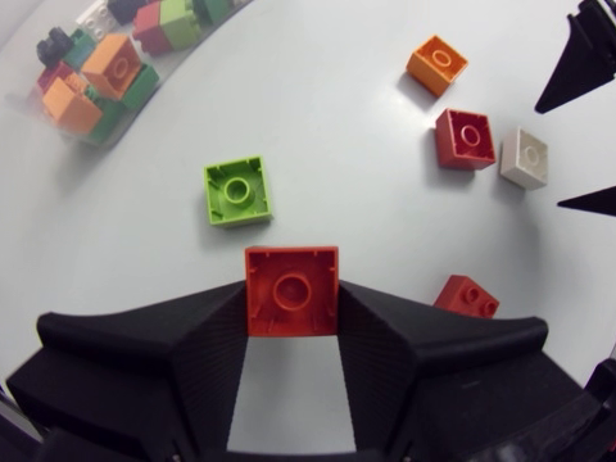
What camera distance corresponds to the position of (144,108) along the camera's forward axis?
169mm

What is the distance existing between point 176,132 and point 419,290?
18.0 centimetres

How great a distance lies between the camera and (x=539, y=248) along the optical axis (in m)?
0.16

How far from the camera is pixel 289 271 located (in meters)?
0.10

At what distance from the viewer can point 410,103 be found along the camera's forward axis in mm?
170

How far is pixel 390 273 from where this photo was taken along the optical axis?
160 mm

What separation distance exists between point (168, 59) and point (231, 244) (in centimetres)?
13.4

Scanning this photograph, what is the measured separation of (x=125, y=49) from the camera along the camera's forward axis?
11.6cm

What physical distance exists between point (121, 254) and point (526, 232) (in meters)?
0.27

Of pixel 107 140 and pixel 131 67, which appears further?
pixel 107 140

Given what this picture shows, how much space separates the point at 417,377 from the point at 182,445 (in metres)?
0.04

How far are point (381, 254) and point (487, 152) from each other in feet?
0.30

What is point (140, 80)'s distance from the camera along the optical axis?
0.477 feet

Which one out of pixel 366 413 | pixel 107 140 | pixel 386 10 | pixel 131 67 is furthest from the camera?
pixel 386 10

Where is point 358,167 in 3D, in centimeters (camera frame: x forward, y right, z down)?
(16.6, 3.0, -3.7)

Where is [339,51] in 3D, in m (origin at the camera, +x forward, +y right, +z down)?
(0.174, 0.024, -0.124)

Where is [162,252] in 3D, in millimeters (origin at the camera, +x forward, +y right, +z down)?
(160, -87, 14)

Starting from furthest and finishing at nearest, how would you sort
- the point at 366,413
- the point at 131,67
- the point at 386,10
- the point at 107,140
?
the point at 386,10, the point at 107,140, the point at 131,67, the point at 366,413

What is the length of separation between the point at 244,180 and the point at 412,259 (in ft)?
0.34

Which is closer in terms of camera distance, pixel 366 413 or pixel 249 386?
pixel 366 413

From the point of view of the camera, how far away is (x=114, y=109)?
143 mm

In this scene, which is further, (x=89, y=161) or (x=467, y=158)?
(x=89, y=161)

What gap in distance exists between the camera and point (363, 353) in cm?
7.0
